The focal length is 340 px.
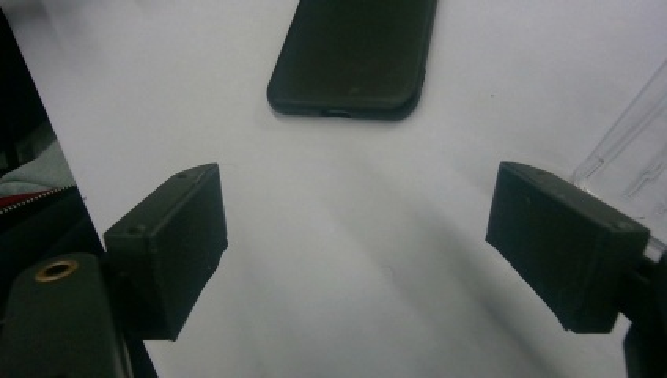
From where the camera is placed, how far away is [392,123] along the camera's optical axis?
157 millimetres

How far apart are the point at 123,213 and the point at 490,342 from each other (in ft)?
0.603

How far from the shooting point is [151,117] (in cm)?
20.6

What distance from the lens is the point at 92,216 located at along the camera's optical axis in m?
0.189

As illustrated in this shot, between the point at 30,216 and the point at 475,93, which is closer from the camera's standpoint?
the point at 475,93

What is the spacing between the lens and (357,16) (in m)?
0.175

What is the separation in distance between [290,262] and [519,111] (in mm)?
115

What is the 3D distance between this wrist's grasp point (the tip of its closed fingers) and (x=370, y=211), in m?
0.032

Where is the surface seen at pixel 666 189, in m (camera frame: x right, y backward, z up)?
(0.113, -0.115, 0.000)

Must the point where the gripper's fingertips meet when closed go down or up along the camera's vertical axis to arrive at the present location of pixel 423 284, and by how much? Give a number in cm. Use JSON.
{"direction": "down", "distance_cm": 2.9}

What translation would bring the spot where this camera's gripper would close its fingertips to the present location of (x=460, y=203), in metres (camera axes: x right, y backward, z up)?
(0.041, -0.022, 0.001)

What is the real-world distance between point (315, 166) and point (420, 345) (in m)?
0.086

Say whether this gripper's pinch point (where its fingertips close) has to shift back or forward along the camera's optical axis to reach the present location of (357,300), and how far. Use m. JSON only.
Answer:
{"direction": "forward", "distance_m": 0.019}

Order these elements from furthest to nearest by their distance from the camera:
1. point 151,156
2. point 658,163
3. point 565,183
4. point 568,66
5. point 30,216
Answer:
point 30,216 → point 151,156 → point 568,66 → point 658,163 → point 565,183

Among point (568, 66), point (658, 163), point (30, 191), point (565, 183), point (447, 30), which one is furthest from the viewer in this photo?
point (30, 191)

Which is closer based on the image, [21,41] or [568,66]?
[568,66]

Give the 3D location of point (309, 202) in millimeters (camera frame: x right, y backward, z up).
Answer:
(-11, -153, -6)

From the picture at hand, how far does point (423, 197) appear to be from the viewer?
0.457 ft

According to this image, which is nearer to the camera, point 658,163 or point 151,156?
point 658,163

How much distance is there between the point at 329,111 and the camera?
163 millimetres

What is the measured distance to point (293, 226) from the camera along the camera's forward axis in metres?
0.151

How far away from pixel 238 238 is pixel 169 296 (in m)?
0.088

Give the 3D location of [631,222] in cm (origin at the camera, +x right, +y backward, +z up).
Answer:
(5.7, -6.5, -0.7)

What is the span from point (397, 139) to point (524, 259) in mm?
81

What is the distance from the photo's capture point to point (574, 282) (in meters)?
0.070

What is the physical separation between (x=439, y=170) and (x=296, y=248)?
68mm

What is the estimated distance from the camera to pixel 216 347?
0.460 ft
